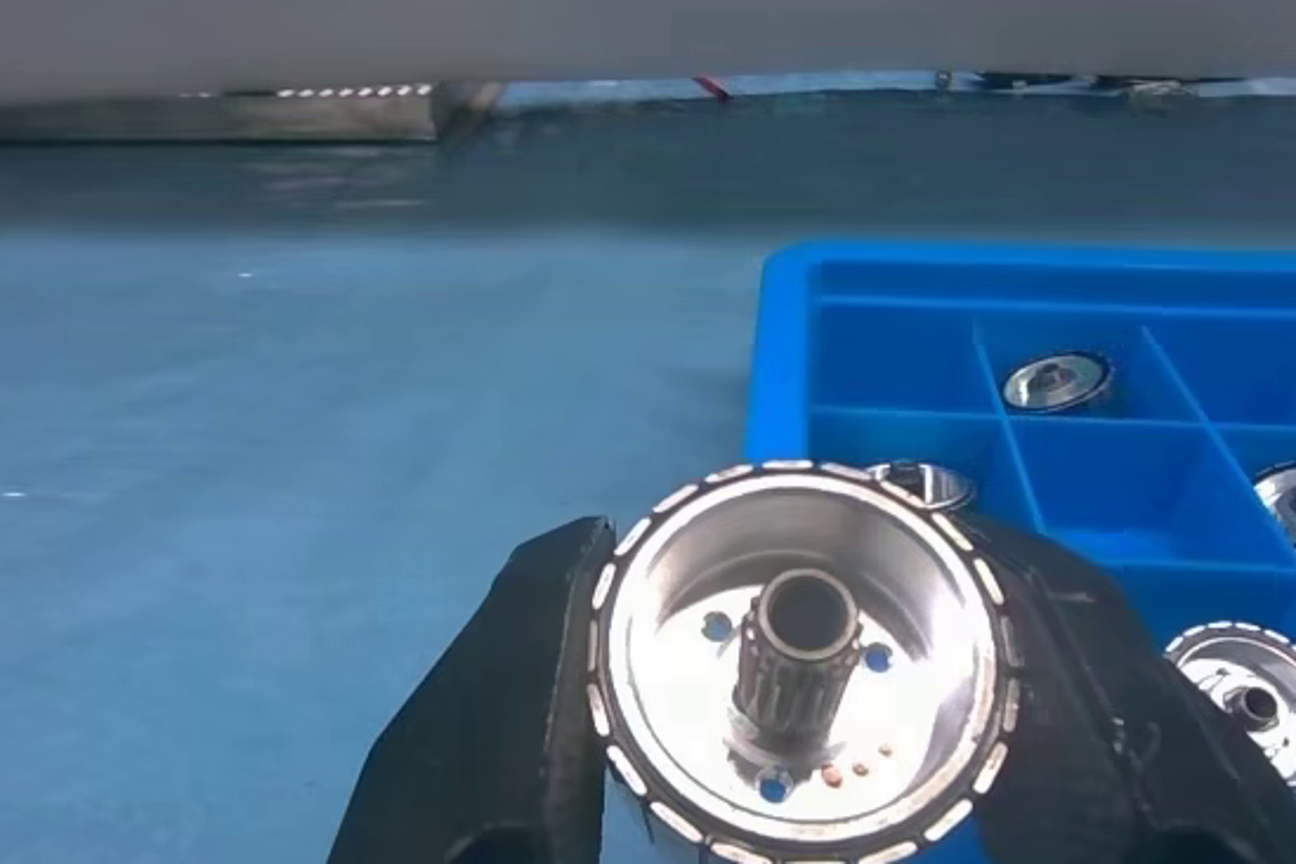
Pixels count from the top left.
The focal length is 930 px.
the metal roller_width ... 1.5 in
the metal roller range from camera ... 3.2 in
